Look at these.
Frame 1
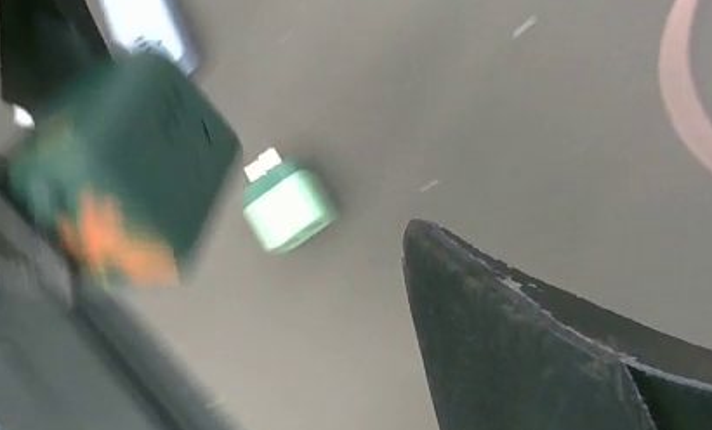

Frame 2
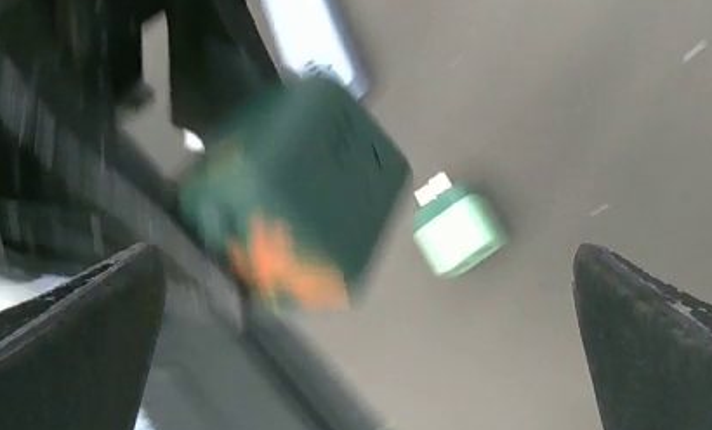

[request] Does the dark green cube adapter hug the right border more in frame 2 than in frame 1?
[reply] yes
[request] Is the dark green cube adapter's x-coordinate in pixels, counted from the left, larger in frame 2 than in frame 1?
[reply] yes
